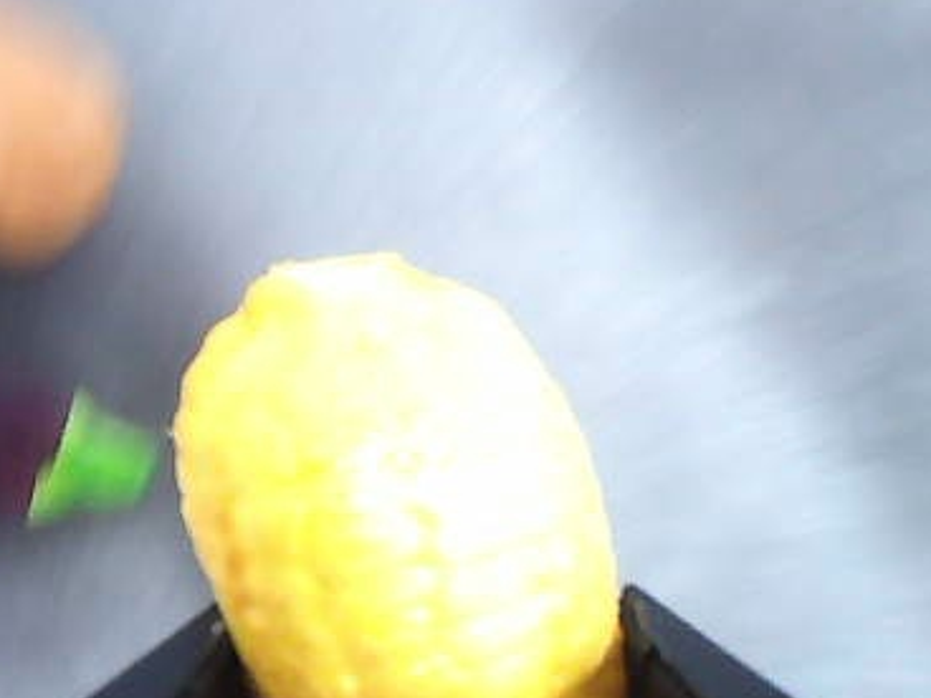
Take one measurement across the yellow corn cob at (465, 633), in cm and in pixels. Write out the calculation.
Real span ≈ 4.7 cm
Opposite edges: (251, 670), (615, 608)
Span in pixels = √((615 − 251)² + (670 − 608)²) = 369 px
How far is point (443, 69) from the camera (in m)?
0.40
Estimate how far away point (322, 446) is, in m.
0.13
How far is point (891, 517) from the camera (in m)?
0.38
